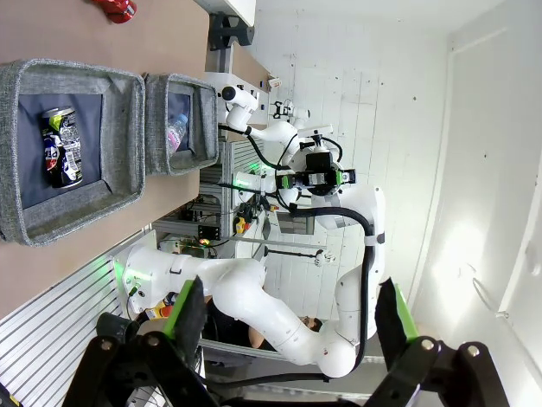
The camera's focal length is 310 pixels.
What is the distance between the camera and the dark can at pixel <60, 149>?
0.37 m.
What is the distance between the camera and the bottle at pixel <175, 129>?
0.70 m.
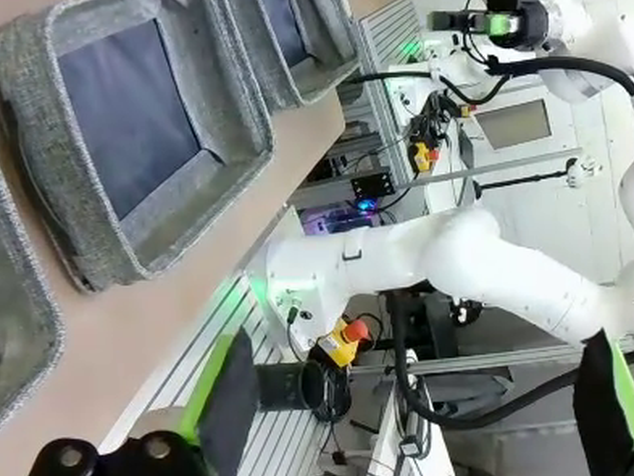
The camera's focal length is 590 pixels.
What is the distance between the camera and the spot at <199, 260>?
0.62 m.
What is the distance between the camera and the baskets at pixel <58, 155>?
0.39 m.
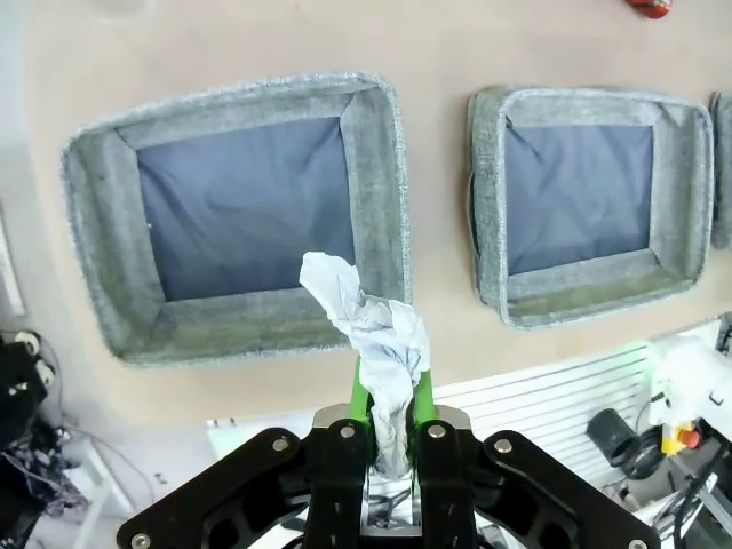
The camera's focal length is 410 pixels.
What is the distance between the camera and the crumpled white paper at pixel <368, 325>?
0.13 m.
What is the distance between the camera and the spot at <159, 177>?
0.36 m.
